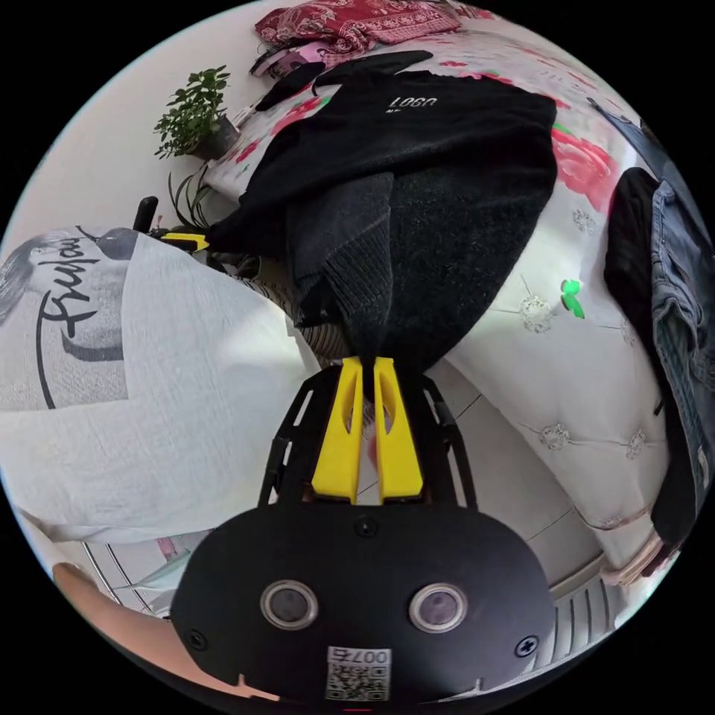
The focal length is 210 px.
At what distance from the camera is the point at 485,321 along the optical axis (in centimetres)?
14.3

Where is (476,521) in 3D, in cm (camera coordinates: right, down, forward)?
(3.2, 4.2, 4.2)

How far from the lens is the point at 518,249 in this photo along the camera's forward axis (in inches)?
4.91

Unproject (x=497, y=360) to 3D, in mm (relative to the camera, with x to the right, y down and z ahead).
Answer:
(105, -4, 139)

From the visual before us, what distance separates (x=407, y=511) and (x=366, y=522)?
1.1 centimetres

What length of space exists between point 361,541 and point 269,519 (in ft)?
0.08

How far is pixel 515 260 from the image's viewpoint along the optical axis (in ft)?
0.42

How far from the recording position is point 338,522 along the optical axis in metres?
0.04

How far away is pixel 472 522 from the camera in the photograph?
0.04 meters

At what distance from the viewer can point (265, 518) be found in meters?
0.04

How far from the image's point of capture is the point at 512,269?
5.09 inches

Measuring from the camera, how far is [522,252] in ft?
0.41

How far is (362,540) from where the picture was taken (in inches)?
1.60

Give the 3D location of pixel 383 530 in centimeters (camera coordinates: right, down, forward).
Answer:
(0.6, 4.1, 4.3)
